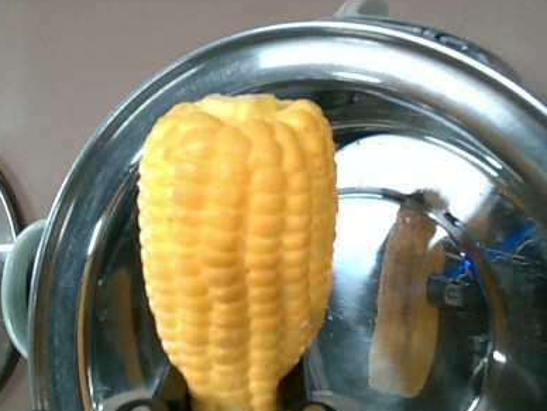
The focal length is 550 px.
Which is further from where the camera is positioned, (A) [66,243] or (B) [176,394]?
(A) [66,243]

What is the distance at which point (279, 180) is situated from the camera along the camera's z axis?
0.11m

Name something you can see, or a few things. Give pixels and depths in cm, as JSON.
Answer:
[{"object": "cob", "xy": [237, 257], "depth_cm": 11.7}]

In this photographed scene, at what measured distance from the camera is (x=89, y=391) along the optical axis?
0.792 ft

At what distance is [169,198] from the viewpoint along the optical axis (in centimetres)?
11.4

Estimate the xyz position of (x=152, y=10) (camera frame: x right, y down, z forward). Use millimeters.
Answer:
(-87, -140, 386)

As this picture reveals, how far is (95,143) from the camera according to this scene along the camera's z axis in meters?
0.23

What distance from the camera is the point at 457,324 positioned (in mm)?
250

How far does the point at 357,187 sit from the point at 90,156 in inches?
4.96

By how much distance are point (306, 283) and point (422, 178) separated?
0.463 feet

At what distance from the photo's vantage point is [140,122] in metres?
0.22

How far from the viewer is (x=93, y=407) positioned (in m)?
0.24

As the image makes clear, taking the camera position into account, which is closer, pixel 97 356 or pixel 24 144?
pixel 97 356

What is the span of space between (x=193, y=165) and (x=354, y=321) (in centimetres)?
18.7

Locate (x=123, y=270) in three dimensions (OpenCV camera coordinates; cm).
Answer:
(-6.7, 2.9, 24.8)

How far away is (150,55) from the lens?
1.267 ft

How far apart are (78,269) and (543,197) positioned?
7.28 inches

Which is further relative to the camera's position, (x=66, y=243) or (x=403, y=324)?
(x=403, y=324)
